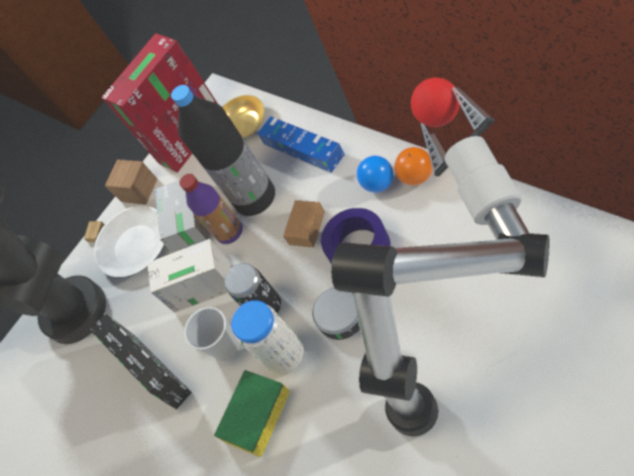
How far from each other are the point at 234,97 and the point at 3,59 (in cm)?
136.9

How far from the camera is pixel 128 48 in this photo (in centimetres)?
291.4

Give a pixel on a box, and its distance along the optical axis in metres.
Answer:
[301,144], 1.401 metres

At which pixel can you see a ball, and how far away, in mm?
(374,174), 1286 mm

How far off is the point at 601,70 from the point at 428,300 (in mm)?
595

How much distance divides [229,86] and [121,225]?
381mm

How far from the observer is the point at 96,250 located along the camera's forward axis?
1454mm

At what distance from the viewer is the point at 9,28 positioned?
7.851ft

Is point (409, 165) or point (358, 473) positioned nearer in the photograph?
point (358, 473)

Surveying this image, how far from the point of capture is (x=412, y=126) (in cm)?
202.9

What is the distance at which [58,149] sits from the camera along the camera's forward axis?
2.75 m

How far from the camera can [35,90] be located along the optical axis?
2.63 metres

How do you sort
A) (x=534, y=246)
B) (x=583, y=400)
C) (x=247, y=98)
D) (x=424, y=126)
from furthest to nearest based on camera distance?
(x=247, y=98) > (x=424, y=126) > (x=583, y=400) > (x=534, y=246)

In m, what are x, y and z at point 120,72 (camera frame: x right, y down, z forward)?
(-0.749, -0.628, 2.811)

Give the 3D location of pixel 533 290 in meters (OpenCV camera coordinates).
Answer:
(0.339, 0.081, 1.156)

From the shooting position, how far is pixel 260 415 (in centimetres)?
115.4

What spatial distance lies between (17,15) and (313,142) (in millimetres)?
1496

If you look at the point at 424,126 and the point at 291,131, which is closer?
the point at 424,126

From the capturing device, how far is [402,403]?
3.328 ft
